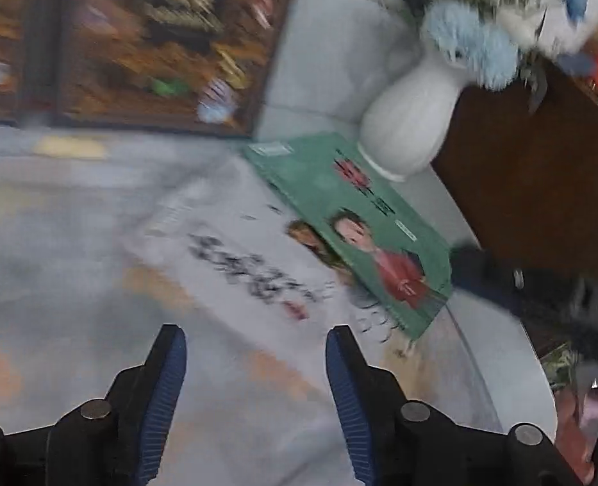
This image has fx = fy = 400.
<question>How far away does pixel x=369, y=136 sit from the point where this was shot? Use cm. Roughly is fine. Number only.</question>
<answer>47</answer>
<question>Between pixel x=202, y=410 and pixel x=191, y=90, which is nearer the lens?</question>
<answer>pixel x=202, y=410</answer>
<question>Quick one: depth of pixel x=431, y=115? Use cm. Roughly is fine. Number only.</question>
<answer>41</answer>
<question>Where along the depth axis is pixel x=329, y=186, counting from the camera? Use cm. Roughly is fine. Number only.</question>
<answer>37</answer>
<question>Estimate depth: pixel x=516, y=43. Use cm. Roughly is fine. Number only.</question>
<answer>33</answer>
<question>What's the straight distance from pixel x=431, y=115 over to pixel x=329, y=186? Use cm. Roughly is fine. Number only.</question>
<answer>15</answer>
